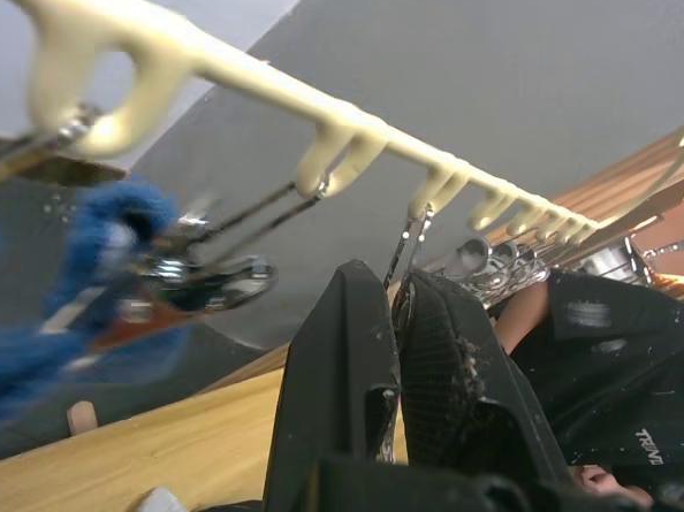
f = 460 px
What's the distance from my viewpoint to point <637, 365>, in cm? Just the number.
85.7
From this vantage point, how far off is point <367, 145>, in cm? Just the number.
12.3
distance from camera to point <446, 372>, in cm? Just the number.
6.8
